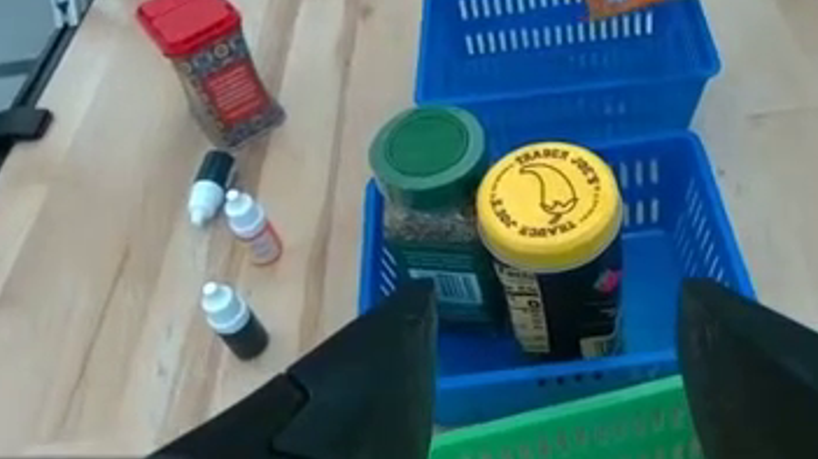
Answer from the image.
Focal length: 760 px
To move the green lid @ (427,150) onto the spot where the blue tray @ (495,385) is, which way and how far in camera left/right, up/down and forward/back? Give it in mm.
Right: 25 mm, down: 86 mm, back: 9 mm.
To place the yellow lid @ (548,194) at the horizontal centre of the image, should we move it left or right?
Left.
For grasp planning: is the width of the green lid @ (427,150) less than 20 mm?
No.
Is the width of the yellow lid @ (548,194) larger than 90 mm?
No.
